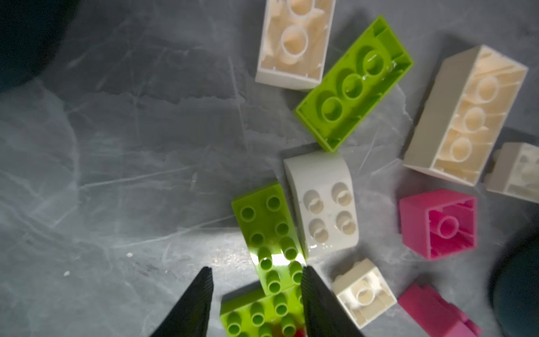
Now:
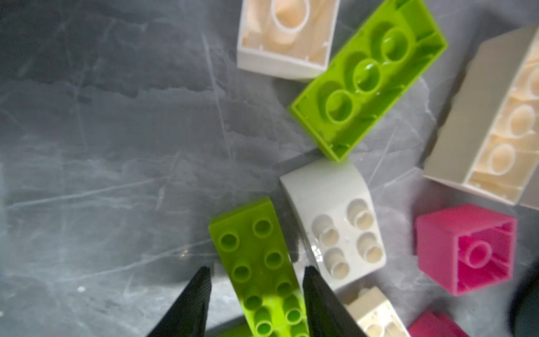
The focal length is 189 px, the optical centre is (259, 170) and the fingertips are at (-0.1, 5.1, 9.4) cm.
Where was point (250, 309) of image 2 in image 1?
[264, 270]
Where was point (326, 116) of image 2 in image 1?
[322, 116]
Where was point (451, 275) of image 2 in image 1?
[425, 244]
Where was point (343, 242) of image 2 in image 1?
[326, 215]
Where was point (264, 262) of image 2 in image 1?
[275, 231]
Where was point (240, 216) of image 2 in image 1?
[256, 195]
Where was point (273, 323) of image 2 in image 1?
[281, 285]
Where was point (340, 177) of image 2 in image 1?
[329, 164]
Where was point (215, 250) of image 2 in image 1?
[236, 222]
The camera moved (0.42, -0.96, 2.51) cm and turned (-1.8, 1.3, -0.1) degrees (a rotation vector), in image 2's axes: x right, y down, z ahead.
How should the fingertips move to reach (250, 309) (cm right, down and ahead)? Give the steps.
Match in image 1: (264, 270)
Lens distortion: small
Corrected for the turn = (264, 270) rotated by (1.8, -1.3, 0.1) degrees = (259, 262)
Shift in y = 262 - 309 = -47 px
Pixels from centre = 262 - 170 = 92 px
Depth = (focal length * move down - pixels from centre * move ahead) / shift = (189 * (-0.96) - 92 * 2.51) / (-47) = (-181.44 - 230.92) / (-47) = -412.36 / (-47) = 8.8 cm
Right of the camera: about -0.4 cm
Down from the camera: about 6.1 cm
Offset = (right, down, depth) - fingertips = (-0.4, 6.1, 8.8) - (-0.1, 5.1, 9.4) = (-0.3, 1.0, -0.6) cm
Between the fingers? yes
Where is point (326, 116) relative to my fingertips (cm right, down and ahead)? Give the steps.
Match in image 1: (322, 116)
Lens distortion: small
Corrected for the turn = (322, 116) rotated by (1.8, -1.3, 0.1) degrees = (318, 110)
Shift in x = 318 - 326 = -8 px, too small to triangulate
Depth by eye: about 8.1 cm
Right of the camera = (x - centre x) * depth / focal length = (326 - 259) * 8.1 / 189 = 2.9 cm
Down from the camera = (y - centre y) * depth / focal length = (116 - 170) * 8.1 / 189 = -2.3 cm
Offset = (right, down, depth) - fingertips = (2.9, -2.3, 8.1) - (-0.1, 5.1, 9.4) = (3.0, -7.4, -1.3) cm
Between the fingers? no
